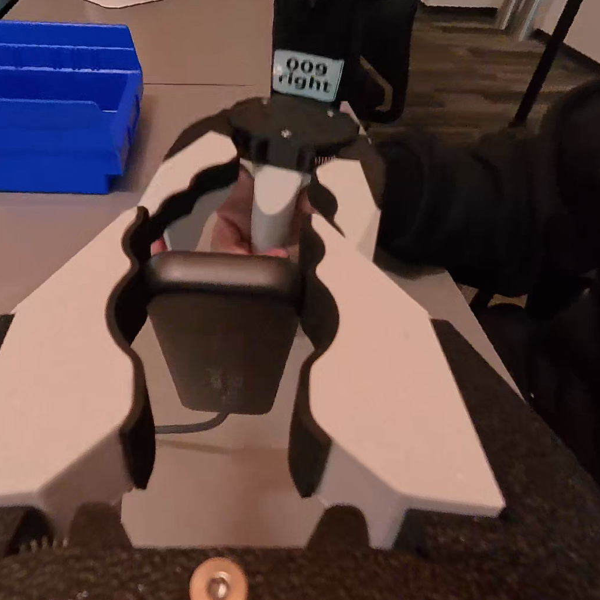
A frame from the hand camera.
point x=518, y=499 camera distance	71 millimetres
point x=110, y=209 distance from lens	431 millimetres
closer to viewer point x=380, y=366 vs point x=597, y=200	point x=380, y=366
line length point x=597, y=200 to point x=178, y=357	408 millimetres
point x=178, y=357 depth value	134 millimetres
point x=401, y=206 or point x=173, y=305 farther away	point x=401, y=206
point x=401, y=206 → point x=518, y=499 length	351 millimetres
point x=173, y=305 to point x=380, y=366 straight line	50 millimetres
